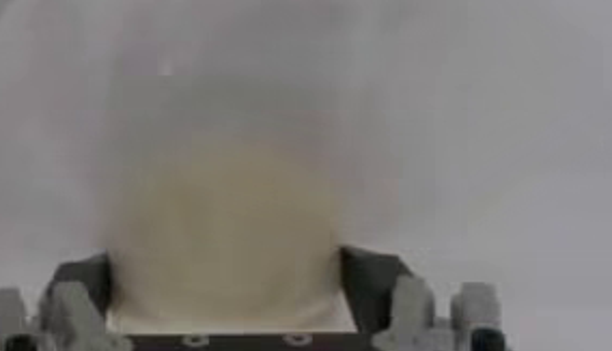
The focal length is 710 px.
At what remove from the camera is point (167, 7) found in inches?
8.36

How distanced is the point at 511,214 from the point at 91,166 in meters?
0.143

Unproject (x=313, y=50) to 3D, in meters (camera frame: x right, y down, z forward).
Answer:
(0.002, -0.041, 0.231)

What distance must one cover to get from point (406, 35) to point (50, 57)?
4.48 inches

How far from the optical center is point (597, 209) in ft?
0.865

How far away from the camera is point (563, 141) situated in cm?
25.6

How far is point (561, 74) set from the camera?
25.0cm

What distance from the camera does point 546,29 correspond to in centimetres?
24.4

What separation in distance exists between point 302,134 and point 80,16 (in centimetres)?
8.1

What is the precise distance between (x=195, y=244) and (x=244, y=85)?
0.178 feet

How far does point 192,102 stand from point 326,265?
6.9cm

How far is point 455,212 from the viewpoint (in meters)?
0.254

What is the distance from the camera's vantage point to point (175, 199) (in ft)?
0.761

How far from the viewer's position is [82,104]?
212 mm

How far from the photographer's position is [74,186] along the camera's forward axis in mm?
219

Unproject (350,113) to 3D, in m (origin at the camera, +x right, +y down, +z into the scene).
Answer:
(0.014, -0.021, 0.239)

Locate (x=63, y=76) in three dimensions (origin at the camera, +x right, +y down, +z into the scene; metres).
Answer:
(-0.073, -0.030, 0.206)

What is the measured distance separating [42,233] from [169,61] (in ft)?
0.222
